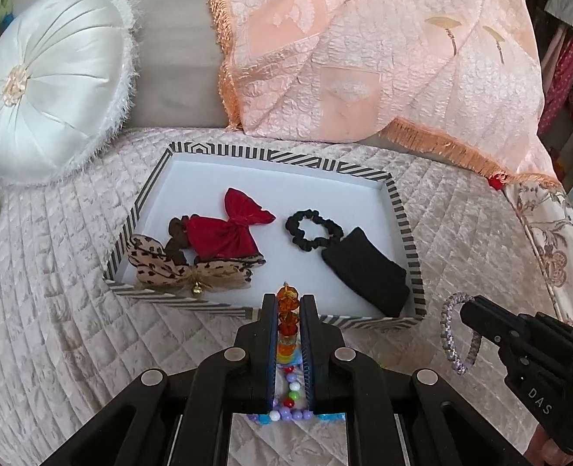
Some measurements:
In this image, the depth of pixel column 381, row 211 is roughly 37.2 centimetres.
Going straight from pixel column 104, row 72 to pixel column 381, row 211 covers 46.5 centimetres.
Depth-wise, of pixel column 371, row 133 and pixel column 165, row 305, the nearer is pixel column 165, row 305.
The estimated distance from pixel column 306, row 293 to pixel column 166, row 76 is 44.8 centimetres.
Of pixel column 166, row 76 and pixel column 104, row 72, the one in front from the camera's view is pixel column 104, row 72.
The distance between the lens and pixel column 306, row 293 is 27.8 centimetres.
